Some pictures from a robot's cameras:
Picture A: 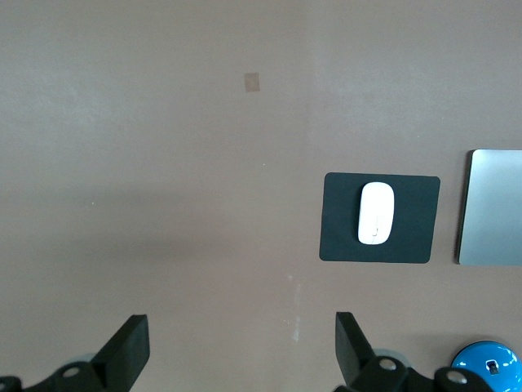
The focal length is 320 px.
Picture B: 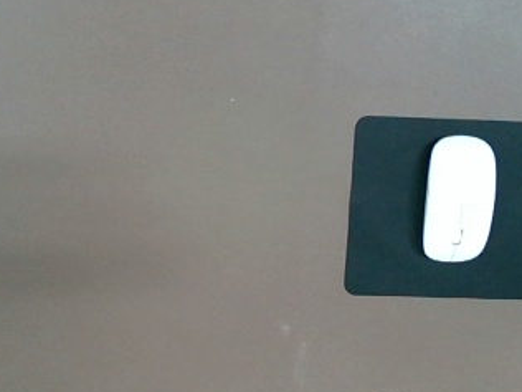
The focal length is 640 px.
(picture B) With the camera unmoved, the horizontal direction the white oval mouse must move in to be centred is left.
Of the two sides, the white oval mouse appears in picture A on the right.
